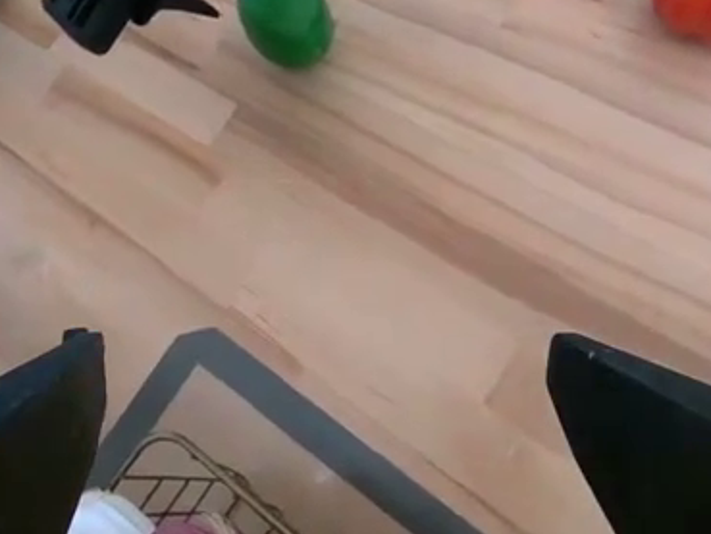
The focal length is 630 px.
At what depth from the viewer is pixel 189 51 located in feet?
1.661

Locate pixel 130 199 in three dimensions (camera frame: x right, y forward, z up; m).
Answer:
(-0.181, 0.481, 0.054)

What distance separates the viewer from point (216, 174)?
47.2 centimetres

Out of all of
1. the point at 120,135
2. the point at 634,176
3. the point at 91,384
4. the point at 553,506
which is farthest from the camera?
the point at 120,135

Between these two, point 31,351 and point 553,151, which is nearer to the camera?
point 553,151

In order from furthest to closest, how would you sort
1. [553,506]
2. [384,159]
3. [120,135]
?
[120,135] → [384,159] → [553,506]

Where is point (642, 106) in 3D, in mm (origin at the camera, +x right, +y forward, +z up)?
(184, 425, 104)

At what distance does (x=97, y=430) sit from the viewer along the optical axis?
0.096 meters

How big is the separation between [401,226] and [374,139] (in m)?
0.069

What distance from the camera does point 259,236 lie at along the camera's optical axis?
452mm

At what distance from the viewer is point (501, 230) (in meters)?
0.421

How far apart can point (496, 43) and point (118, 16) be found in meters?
0.264

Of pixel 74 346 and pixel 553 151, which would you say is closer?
pixel 74 346

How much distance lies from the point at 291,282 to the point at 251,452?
0.117 meters

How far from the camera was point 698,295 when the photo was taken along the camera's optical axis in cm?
39.0

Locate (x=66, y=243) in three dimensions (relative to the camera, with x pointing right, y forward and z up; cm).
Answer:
(-23.5, 48.1, 1.9)

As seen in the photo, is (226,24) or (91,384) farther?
(226,24)

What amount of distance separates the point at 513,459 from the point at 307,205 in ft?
0.701

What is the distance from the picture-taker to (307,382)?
418mm

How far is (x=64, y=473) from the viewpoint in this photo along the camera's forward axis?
84 mm

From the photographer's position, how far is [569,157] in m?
0.425

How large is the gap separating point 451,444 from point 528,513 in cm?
5.6

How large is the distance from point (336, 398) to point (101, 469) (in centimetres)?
17.8
